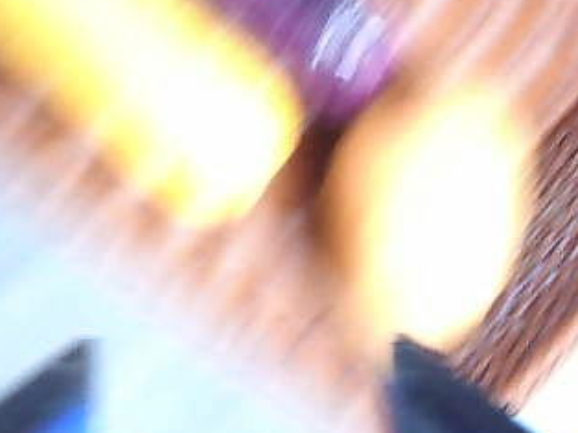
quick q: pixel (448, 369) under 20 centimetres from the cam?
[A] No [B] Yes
B
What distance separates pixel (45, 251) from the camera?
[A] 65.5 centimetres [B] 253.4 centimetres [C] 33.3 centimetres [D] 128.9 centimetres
C
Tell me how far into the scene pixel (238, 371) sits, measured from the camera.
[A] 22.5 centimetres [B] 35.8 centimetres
B
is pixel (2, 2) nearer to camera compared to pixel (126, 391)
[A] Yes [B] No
A
